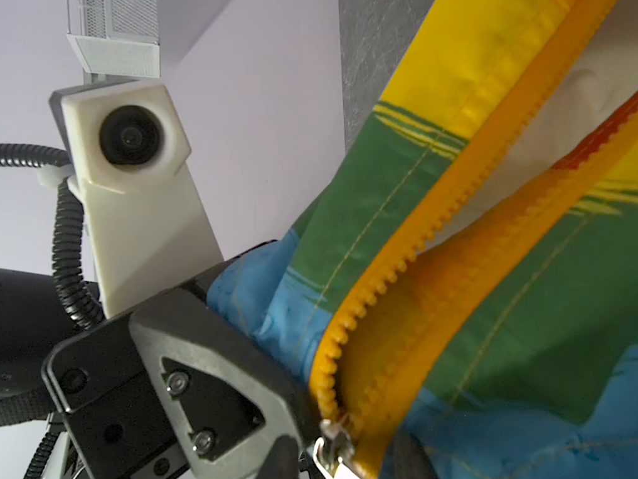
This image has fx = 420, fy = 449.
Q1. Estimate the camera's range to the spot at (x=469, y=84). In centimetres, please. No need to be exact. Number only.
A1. 10

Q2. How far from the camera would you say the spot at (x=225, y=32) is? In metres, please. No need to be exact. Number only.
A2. 0.69

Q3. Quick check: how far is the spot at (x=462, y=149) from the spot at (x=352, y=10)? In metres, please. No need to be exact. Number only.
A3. 0.62

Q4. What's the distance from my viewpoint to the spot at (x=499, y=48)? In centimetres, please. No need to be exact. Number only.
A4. 9

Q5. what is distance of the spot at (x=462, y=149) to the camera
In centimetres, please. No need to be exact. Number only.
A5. 9

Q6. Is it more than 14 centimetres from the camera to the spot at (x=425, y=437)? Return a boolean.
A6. false

